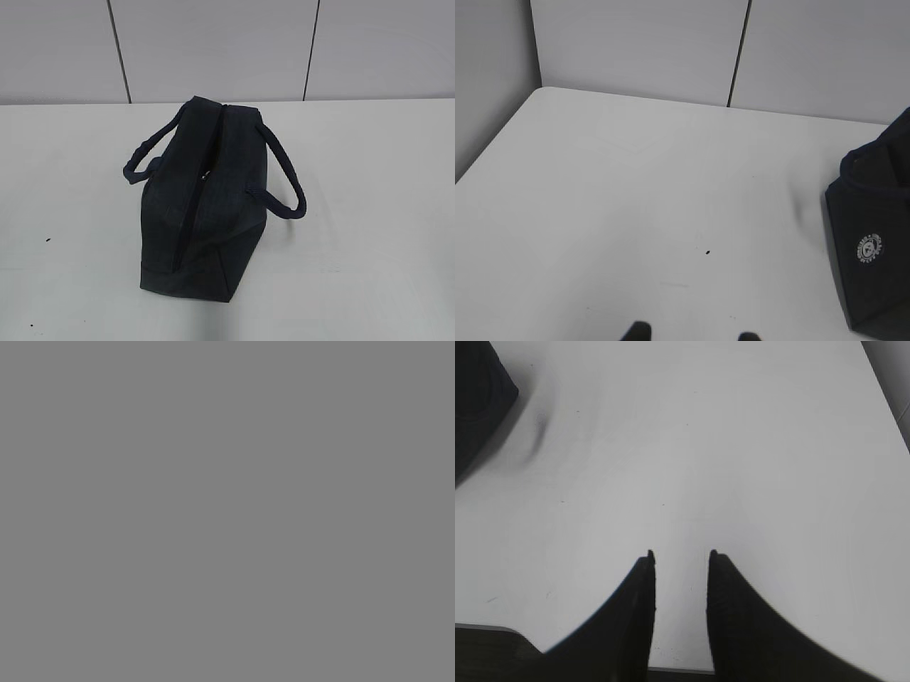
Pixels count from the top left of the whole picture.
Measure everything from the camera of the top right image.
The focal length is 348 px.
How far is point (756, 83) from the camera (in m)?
0.566
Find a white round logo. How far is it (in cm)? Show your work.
Location: (867, 247)
Opposite edges: (860, 240), (876, 255)
Size in the image = sqrt((876 - 860)^2 + (255 - 240)^2) = 22 px
True size: about 2.2 cm
Distance from the camera = focal length * true size / size in the image = 348 * 2.2 / 22 = 34.8 cm
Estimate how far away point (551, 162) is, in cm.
43.7
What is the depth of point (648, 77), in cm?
57.1
